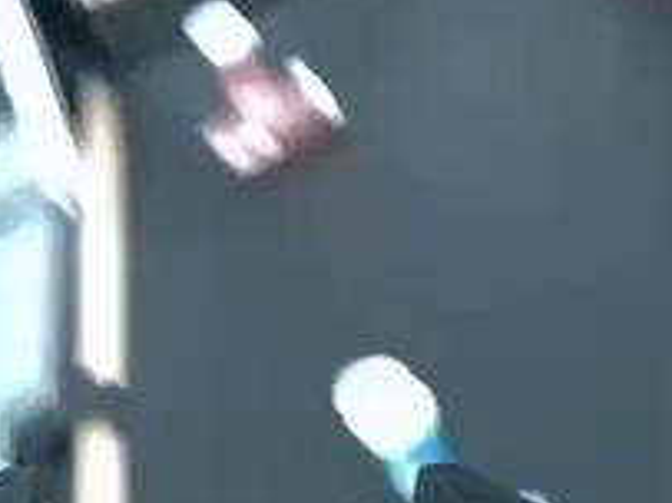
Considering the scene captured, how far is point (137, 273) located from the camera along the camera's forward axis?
53.9cm

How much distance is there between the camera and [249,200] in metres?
0.546

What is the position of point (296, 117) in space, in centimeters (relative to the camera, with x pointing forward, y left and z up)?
(55.3, 2.3, 6.7)

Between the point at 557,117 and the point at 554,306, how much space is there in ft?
0.356

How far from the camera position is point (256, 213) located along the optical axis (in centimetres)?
53.9

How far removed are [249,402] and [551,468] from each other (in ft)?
0.424

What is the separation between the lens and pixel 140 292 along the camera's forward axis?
1.732 feet

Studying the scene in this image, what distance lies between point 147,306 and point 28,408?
7.7cm

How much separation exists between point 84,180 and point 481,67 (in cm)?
22.4

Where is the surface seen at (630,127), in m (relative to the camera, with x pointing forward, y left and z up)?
(0.494, -0.121, 0.052)

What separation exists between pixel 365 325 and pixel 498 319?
0.055m

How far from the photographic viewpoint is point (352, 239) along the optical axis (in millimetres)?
505

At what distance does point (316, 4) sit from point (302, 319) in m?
0.237

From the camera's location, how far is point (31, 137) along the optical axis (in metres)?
0.603

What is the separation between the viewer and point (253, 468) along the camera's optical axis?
1.426ft

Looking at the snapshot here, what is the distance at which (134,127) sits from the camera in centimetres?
62.6

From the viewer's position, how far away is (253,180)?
0.556 metres

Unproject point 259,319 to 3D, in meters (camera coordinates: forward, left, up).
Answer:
(0.489, 0.036, -0.031)
